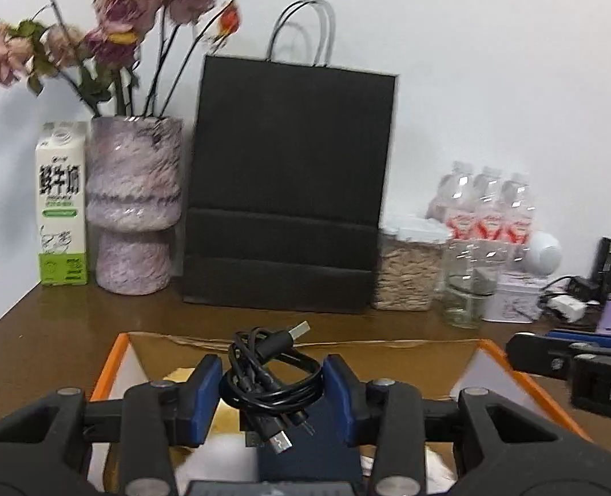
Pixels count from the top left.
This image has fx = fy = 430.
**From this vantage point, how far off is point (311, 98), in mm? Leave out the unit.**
522

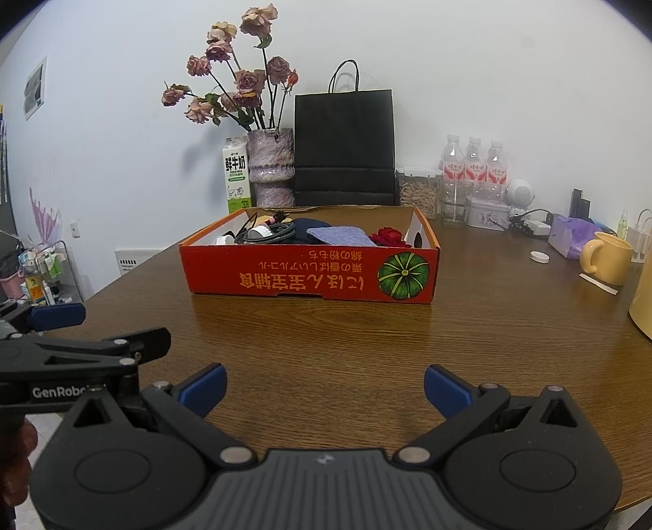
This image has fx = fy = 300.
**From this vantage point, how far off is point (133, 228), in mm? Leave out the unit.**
1119

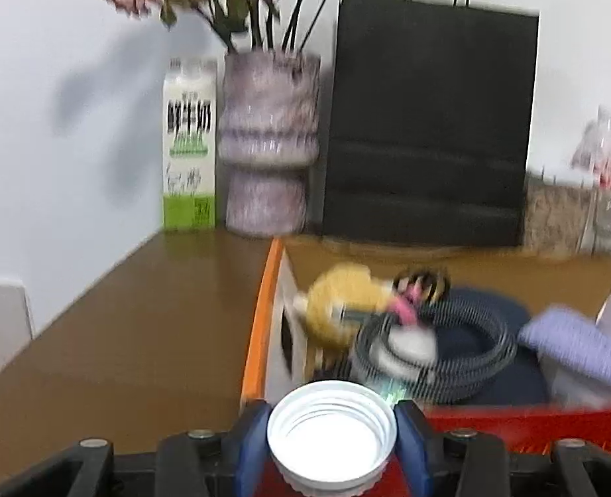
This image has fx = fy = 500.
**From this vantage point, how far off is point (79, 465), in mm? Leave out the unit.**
84

